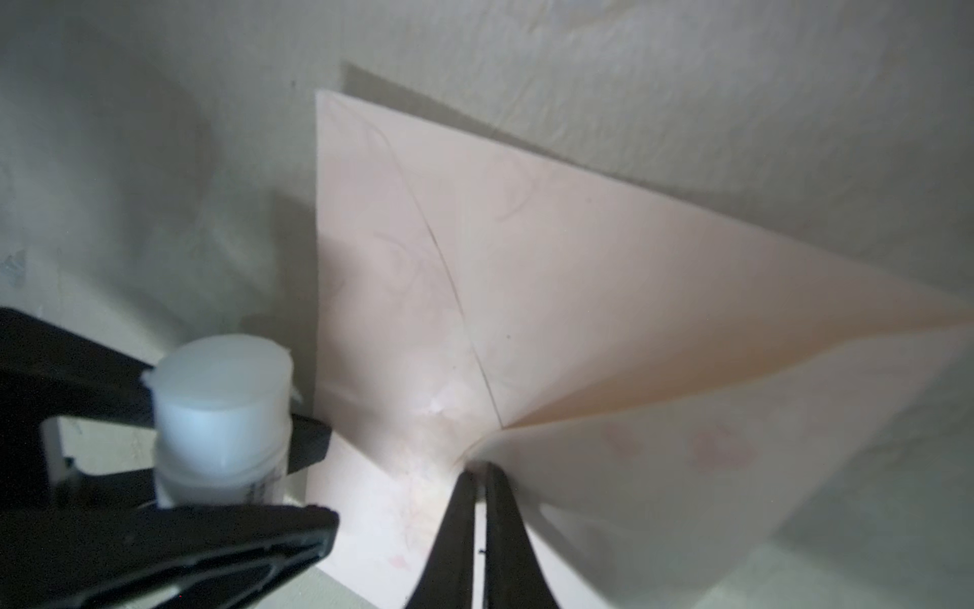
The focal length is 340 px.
To line up with the envelope, the gripper must shift right.
To line the gripper up with the white cylindrical barcode-labelled tube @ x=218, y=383 in its own frame, it must move 4.4 centimetres up.
To reach the white cylindrical barcode-labelled tube, the hand has to go left.
In the wrist view, the vertical jog that puts the tool tip in line with the envelope is 5.1 centimetres up.
The depth of the white cylindrical barcode-labelled tube is 6.7 centimetres.
